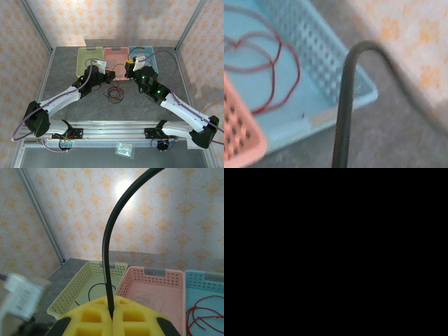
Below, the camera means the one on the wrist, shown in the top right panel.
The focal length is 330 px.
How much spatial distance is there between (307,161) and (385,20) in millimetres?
441

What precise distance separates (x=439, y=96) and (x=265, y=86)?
40.1 centimetres

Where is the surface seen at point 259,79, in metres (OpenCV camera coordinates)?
(-0.108, -0.005, 0.463)

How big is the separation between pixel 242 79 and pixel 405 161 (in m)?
0.288

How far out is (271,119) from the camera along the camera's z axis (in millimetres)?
428

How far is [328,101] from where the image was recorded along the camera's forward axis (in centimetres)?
50.8

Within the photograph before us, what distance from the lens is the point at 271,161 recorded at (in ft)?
1.276

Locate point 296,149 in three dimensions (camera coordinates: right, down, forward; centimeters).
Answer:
(-5.2, 8.5, 42.2)

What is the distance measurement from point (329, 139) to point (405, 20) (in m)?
0.374

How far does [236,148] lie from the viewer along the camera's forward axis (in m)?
0.321

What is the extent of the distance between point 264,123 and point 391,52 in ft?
1.390

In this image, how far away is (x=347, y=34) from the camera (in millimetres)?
695

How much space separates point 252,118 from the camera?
0.305 meters

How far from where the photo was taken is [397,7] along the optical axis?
2.401ft

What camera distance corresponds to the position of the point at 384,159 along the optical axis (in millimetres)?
506

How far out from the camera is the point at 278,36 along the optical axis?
54.6cm

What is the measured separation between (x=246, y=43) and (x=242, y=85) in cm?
8.4

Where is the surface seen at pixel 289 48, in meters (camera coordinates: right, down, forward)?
(-0.076, -0.057, 0.540)
